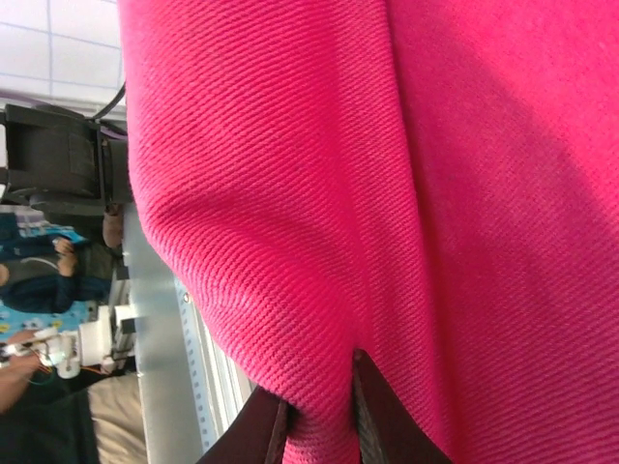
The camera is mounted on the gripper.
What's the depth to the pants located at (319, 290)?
8.5 centimeters.
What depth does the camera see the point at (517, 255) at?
10.7 centimeters.
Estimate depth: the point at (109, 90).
65.8 centimeters.
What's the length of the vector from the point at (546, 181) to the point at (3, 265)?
319.2 centimeters.
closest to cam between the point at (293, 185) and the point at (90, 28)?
The point at (293, 185).
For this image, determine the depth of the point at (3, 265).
248.4 centimeters.
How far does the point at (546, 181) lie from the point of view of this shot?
10.2 centimeters.
